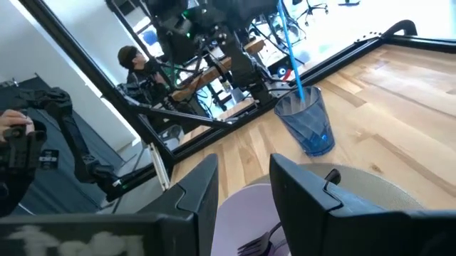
remaining TCP advance to the blue faceted tumbler = 27.9 cm.
the blue faceted tumbler horizontal side vs hand = Right.
